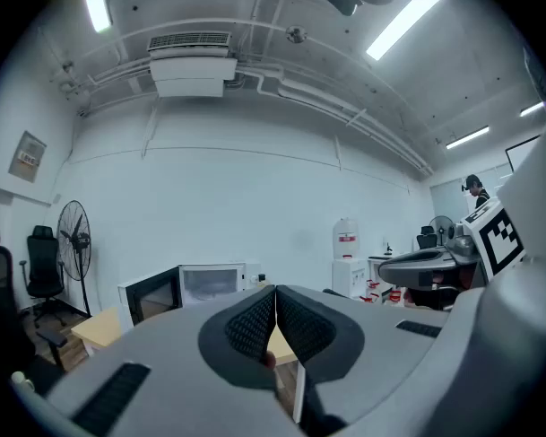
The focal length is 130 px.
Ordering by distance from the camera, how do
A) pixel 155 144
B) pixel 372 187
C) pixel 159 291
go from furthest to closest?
pixel 372 187
pixel 155 144
pixel 159 291

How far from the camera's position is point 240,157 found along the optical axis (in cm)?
146.3

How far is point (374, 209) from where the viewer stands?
198.7 cm

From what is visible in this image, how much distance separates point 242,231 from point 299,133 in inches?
63.92

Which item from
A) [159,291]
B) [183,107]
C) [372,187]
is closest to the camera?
[159,291]

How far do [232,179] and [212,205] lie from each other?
0.356 meters

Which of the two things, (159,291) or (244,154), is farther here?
(244,154)

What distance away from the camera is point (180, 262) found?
1.123m

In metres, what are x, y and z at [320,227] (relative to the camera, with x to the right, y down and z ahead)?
(0.581, 0.109, 1.601)

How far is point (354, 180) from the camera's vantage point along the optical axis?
193.8cm

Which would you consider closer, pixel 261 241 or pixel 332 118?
pixel 261 241

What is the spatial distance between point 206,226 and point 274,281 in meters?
0.892

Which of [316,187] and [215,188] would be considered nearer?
[215,188]

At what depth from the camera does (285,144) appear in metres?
1.673

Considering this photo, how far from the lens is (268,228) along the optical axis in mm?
1419

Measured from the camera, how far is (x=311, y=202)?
1.623m

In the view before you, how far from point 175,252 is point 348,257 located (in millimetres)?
1832

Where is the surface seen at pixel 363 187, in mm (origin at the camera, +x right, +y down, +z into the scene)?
(1505, -527, 1984)

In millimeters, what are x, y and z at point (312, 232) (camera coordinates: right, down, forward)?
(466, 169, 1556)

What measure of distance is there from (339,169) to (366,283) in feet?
5.318

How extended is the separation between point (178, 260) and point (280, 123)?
2.132 m

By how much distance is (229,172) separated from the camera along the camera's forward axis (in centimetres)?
139.7

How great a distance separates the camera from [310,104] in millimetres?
1447
